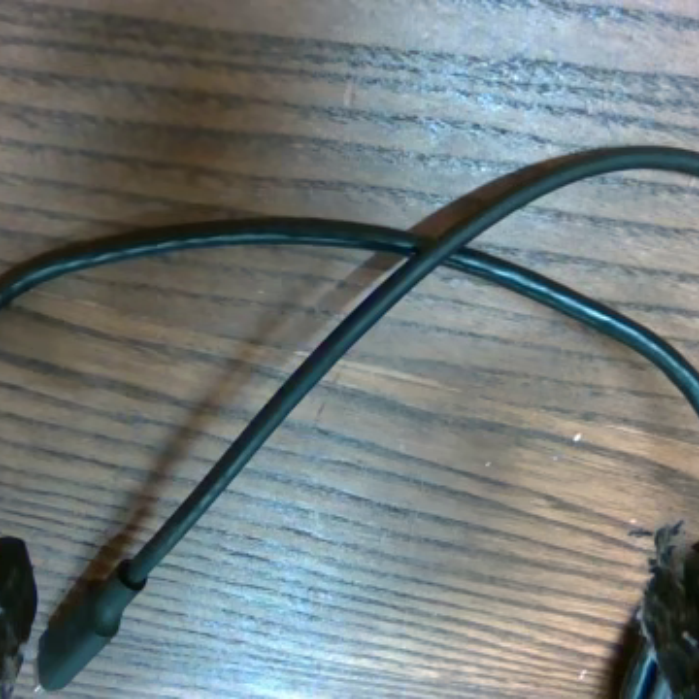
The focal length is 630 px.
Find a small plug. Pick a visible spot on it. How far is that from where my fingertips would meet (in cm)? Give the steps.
Where the fingertips would meet: at (339, 574), depth ≈ 9.5 cm
Small plug: at (78, 633), depth ≈ 12.5 cm
Ahead = object depth - fingertip depth = 12.5 - 9.5 = 3.0 cm
Right of the fingertips ≈ -5.2 cm
Down from the fingertips ≈ 2.3 cm
Straight-line distance = sqrt(ahead^2 + right^2 + down^2) = sqrt(3.0^2 + (-5.2)^2 + 2.3^2) = 6.4 cm
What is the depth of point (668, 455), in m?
0.134
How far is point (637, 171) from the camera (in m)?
0.115
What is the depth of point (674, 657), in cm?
8.6
